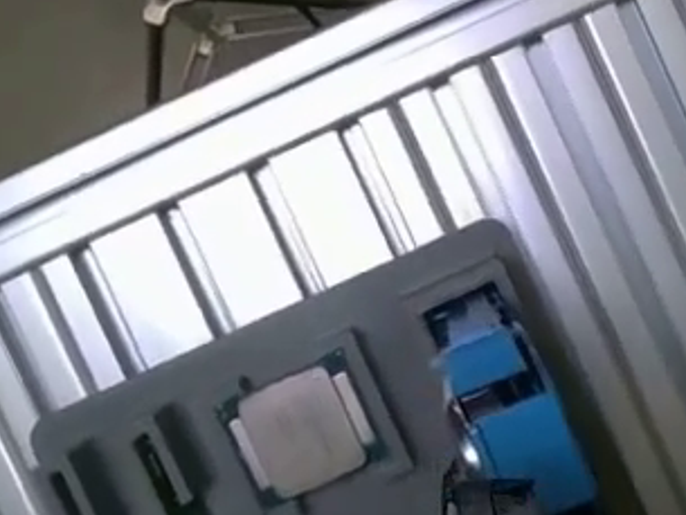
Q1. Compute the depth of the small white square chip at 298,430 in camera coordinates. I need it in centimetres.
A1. Looks like 33 cm.

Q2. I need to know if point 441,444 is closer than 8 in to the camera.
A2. nope

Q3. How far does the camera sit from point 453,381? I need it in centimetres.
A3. The camera is 20 cm from point 453,381.

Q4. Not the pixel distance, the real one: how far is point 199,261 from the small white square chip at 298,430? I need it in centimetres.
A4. About 8 cm apart.

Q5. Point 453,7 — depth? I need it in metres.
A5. It's roughly 0.34 m from the lens.

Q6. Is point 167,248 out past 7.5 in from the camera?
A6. yep

